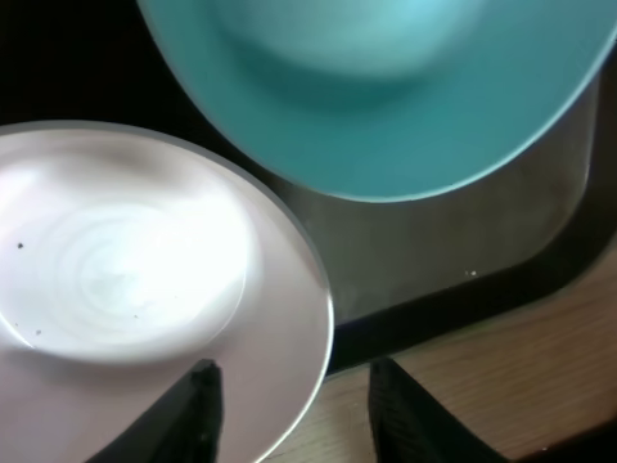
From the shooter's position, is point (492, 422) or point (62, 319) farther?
point (492, 422)

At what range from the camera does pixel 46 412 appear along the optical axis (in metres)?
0.14

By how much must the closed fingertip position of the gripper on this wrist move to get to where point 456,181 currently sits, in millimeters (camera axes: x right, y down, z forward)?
(43, -47, 14)

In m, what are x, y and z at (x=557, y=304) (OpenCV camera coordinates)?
(0.125, 0.037, 0.214)

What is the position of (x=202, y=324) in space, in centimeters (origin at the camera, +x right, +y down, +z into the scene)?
(-4.1, 3.6, 15.9)

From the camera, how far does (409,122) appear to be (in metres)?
0.13

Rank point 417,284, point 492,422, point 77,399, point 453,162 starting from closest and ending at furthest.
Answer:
point 453,162 → point 77,399 → point 417,284 → point 492,422

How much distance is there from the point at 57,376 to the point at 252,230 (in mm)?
86

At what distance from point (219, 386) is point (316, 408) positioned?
0.382ft

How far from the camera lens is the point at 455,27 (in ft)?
0.43

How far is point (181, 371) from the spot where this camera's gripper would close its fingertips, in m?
0.08

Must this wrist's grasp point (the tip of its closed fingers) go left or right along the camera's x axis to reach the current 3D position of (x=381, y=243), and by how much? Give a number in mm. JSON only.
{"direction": "right", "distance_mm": 34}

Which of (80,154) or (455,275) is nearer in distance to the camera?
(80,154)

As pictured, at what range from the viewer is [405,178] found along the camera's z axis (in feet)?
0.37

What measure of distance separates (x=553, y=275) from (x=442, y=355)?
62mm

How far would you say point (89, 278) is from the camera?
14.0cm

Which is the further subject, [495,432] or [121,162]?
[495,432]

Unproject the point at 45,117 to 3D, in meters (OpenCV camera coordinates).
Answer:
(-0.077, -0.033, 0.118)

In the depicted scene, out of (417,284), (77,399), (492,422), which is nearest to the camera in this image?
(77,399)

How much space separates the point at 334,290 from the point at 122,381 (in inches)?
3.46

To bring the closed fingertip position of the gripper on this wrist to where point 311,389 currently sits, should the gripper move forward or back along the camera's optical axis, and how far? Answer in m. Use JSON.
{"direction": "forward", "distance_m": 0.029}

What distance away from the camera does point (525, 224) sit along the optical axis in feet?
0.61

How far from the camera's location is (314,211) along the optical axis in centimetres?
15.5

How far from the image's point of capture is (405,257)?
6.88 inches

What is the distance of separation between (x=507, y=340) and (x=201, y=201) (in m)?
0.17

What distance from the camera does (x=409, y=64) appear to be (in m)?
0.14
